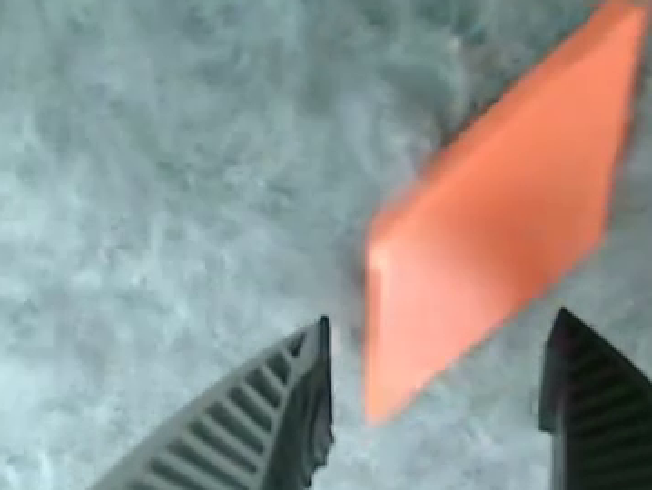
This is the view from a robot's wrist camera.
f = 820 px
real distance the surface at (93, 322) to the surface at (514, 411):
7.4 cm
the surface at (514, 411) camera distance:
14.5 cm
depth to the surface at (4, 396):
14.2 cm
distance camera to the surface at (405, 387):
13.7 cm
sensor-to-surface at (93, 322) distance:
13.6 cm
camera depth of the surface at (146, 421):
14.5 cm
